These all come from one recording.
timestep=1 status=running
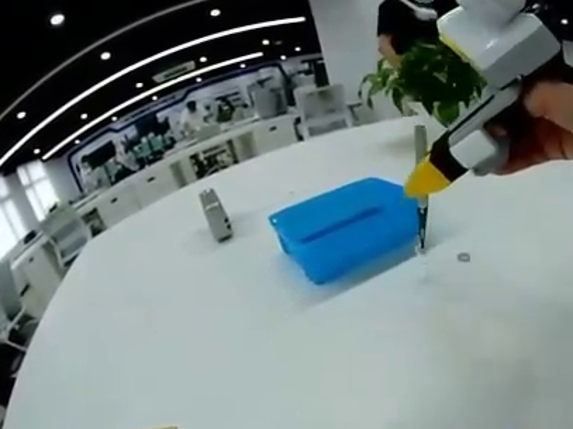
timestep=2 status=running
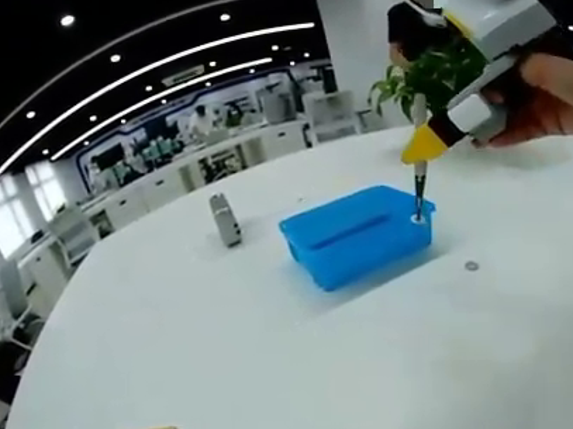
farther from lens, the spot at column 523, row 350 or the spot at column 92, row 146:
The spot at column 92, row 146
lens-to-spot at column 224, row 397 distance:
22 cm
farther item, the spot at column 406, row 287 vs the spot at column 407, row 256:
The spot at column 407, row 256
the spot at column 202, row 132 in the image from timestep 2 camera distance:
522 cm
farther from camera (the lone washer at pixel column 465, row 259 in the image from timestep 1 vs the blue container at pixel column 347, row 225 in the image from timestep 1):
The blue container
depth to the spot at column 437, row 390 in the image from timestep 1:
16 cm
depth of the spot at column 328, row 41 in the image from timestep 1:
333 cm
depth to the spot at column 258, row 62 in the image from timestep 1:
529 cm
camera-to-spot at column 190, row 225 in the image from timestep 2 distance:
70 cm
